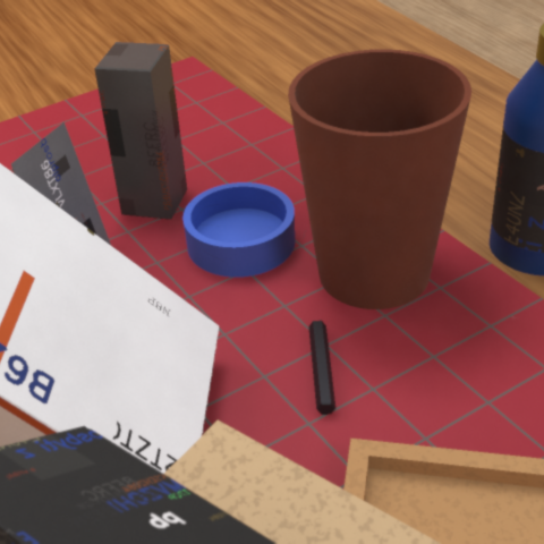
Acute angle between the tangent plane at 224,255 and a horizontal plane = 90°
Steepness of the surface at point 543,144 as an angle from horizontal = 90°
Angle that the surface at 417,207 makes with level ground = 83°
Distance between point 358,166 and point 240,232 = 12.6 cm
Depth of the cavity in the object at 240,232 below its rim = 1.5 cm
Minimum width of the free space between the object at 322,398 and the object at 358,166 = 2.2 cm
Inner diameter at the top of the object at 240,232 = 5.2 cm
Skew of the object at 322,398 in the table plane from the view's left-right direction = 88°
